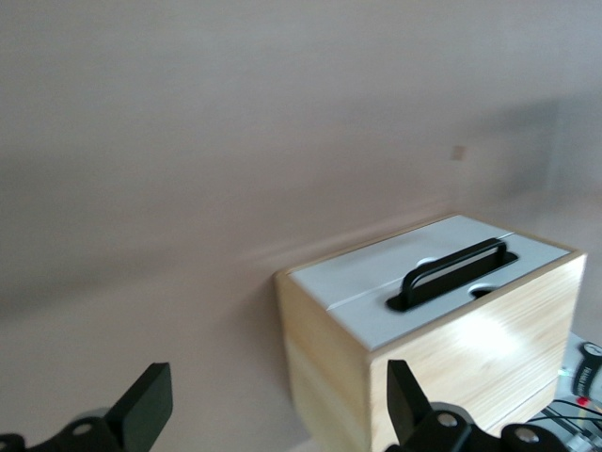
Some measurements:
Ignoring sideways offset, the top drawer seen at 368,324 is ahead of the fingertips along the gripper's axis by 0.20 m.
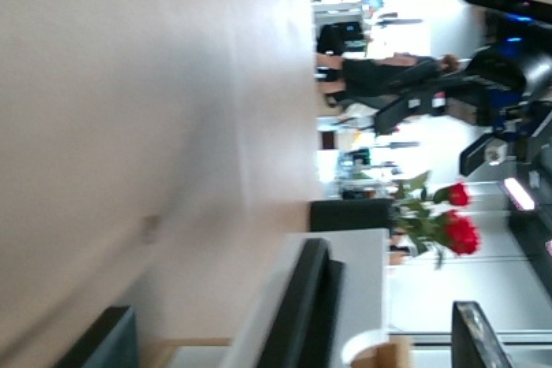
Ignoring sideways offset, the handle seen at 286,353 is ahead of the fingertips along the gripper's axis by 0.04 m.
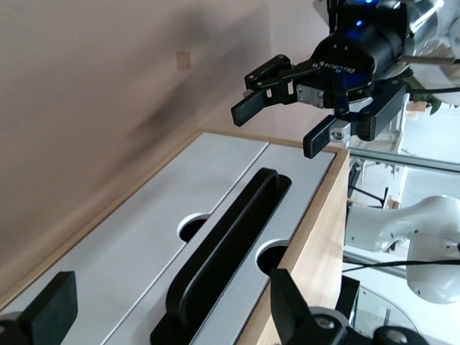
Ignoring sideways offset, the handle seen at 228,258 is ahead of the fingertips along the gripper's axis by 0.09 m.
